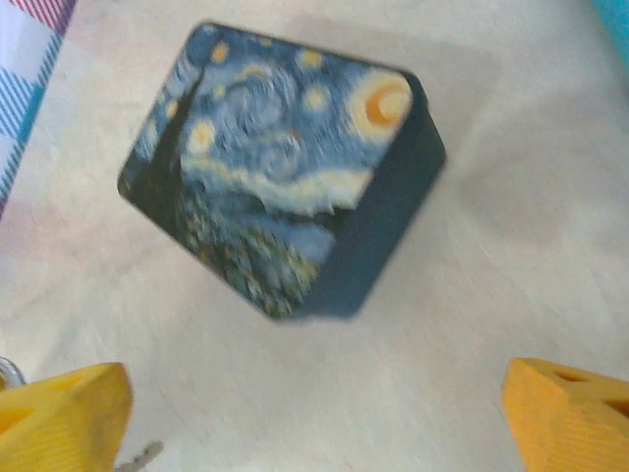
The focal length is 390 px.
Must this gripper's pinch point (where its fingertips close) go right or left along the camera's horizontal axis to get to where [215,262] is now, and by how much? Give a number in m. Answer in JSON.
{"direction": "left", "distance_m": 0.050}

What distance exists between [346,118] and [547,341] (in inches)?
5.72

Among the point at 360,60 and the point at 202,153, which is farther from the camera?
the point at 202,153

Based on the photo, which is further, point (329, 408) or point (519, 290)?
point (329, 408)

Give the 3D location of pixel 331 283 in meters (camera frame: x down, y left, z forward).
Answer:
(0.022, -0.010, 0.183)

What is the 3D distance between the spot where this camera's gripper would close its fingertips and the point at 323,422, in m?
0.160

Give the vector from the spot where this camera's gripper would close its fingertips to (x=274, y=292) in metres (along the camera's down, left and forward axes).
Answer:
(-0.009, 0.018, 0.087)

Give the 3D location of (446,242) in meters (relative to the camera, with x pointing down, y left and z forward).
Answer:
(0.003, -0.078, 0.219)

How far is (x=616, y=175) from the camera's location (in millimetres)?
186

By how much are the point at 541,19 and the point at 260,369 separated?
275 mm

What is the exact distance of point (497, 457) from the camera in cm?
18.7

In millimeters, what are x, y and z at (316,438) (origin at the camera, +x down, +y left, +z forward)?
(122, -4, 233)

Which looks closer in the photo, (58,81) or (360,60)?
(360,60)

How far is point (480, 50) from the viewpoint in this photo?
0.233 meters

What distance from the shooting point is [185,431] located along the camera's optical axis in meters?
0.283

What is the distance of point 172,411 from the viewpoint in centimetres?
29.3

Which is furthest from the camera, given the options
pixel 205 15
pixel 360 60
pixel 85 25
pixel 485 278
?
pixel 85 25

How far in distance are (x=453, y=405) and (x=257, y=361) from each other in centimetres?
12.8

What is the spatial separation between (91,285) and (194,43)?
256 millimetres

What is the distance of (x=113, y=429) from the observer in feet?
0.288

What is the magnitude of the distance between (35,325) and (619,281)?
0.502m

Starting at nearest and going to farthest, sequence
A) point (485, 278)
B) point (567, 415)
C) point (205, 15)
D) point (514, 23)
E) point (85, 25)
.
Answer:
point (567, 415), point (485, 278), point (514, 23), point (205, 15), point (85, 25)

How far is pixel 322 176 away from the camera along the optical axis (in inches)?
7.05

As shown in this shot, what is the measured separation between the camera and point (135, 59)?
0.423m

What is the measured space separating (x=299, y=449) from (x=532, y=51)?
27.3cm

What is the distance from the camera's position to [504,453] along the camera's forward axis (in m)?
0.186

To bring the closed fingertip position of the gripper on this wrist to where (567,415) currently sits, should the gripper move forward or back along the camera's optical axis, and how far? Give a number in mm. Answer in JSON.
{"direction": "back", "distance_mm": 21}
